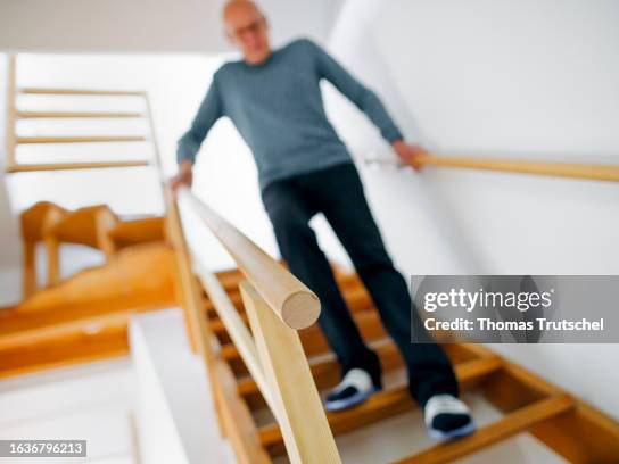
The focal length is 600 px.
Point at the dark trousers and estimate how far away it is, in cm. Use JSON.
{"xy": [369, 267], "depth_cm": 191.3}
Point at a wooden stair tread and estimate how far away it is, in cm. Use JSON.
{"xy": [381, 404], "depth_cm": 182.9}
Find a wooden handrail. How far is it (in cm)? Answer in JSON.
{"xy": [262, 270], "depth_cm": 104.9}
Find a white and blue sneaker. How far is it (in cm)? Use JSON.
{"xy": [447, 417], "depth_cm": 160.6}
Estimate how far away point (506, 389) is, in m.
2.006
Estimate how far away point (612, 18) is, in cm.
148.9
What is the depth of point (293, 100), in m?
2.180
